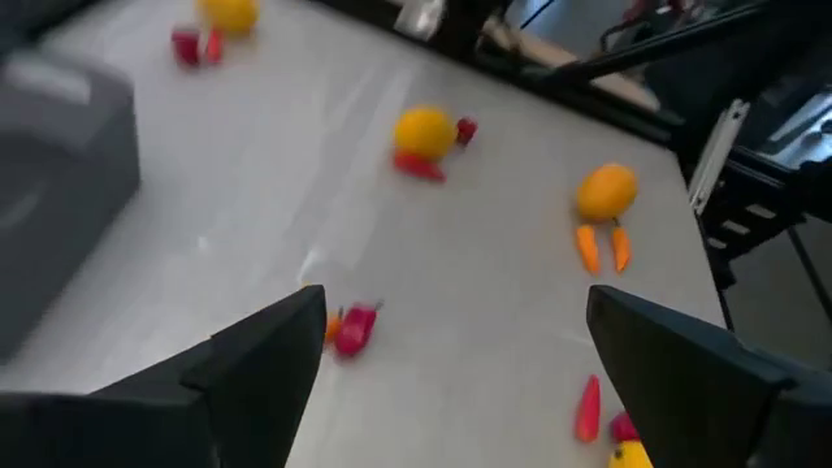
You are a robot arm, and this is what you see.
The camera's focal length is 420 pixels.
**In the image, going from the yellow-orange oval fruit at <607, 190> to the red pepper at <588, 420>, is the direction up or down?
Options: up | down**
down

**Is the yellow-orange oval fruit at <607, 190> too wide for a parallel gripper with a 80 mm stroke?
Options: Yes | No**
No

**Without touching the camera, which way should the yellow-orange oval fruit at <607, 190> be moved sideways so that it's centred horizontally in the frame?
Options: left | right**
left

